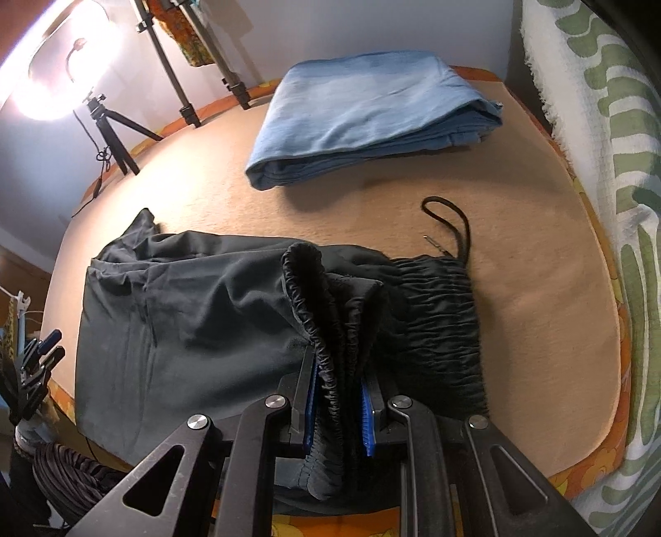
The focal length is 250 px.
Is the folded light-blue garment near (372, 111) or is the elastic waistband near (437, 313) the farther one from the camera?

folded light-blue garment

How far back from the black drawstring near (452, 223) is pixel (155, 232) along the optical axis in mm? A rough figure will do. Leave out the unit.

58

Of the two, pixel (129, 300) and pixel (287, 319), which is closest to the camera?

pixel (287, 319)

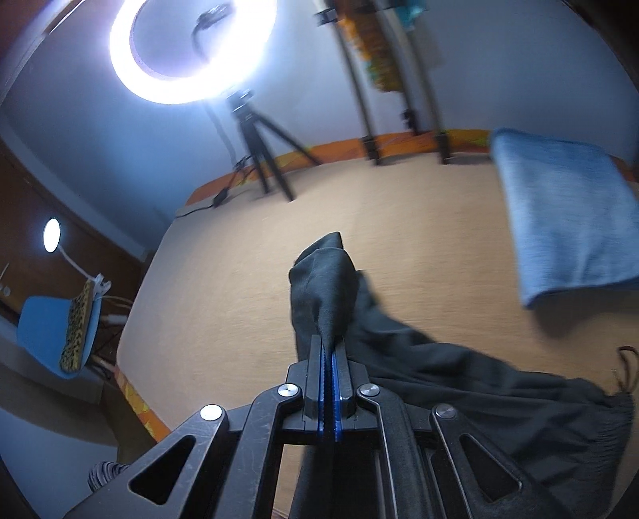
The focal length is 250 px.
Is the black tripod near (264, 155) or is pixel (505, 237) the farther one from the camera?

black tripod near (264, 155)

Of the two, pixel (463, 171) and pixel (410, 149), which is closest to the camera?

pixel (463, 171)

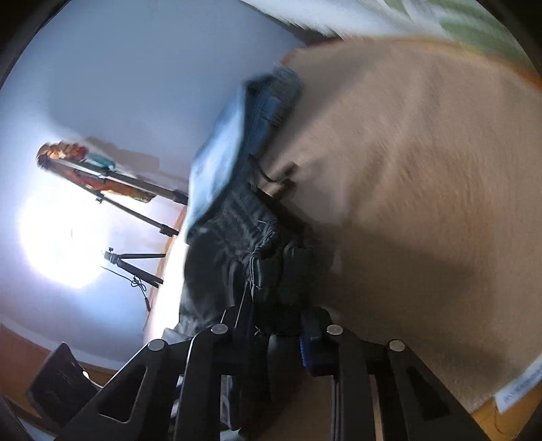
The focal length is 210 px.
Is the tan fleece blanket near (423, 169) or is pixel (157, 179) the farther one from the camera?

pixel (157, 179)

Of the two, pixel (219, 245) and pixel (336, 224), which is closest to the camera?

pixel (336, 224)

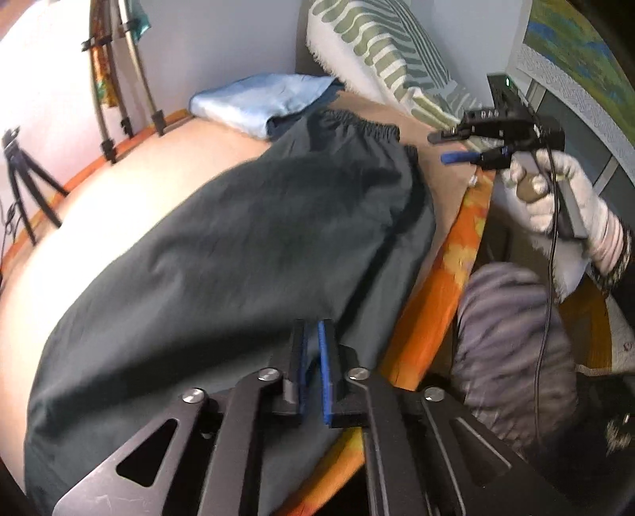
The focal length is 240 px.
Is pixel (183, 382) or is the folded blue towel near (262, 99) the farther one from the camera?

folded blue towel near (262, 99)

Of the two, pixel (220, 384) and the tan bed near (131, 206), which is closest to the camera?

pixel (220, 384)

